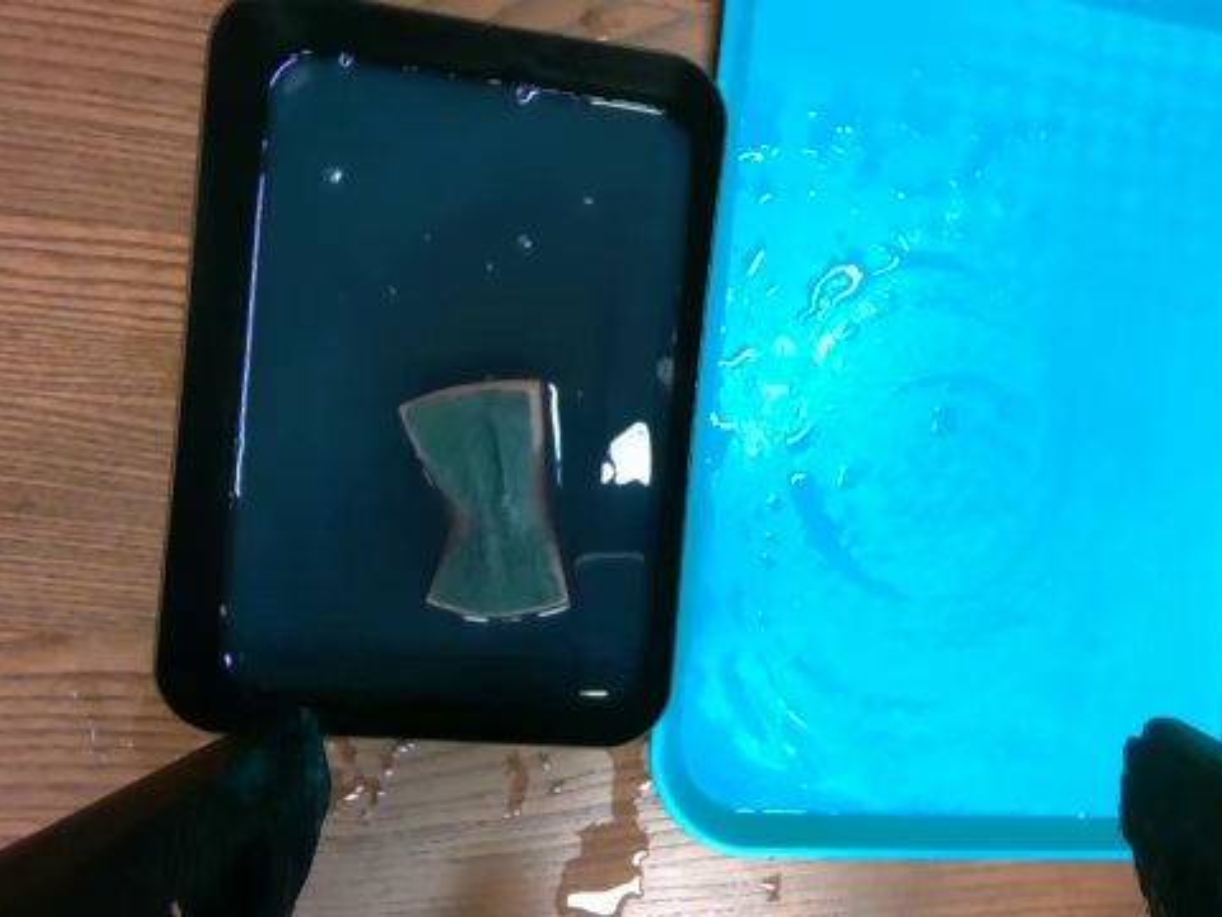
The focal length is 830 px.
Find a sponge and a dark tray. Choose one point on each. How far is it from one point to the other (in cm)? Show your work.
Sponge: pixel (490, 497), depth ≈ 32.2 cm
Dark tray: pixel (296, 255), depth ≈ 32.7 cm
Difference in the image plane ≈ 12.4 cm
Depth difference = 32.7 - 32.2 = 0.5 cm
Total distance = √(difference in the image plane² + depth difference²) = √(12.4² + 0.5²) = 12.4 cm
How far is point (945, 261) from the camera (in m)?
0.38
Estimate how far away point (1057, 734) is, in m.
0.40
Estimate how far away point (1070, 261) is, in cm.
39.0
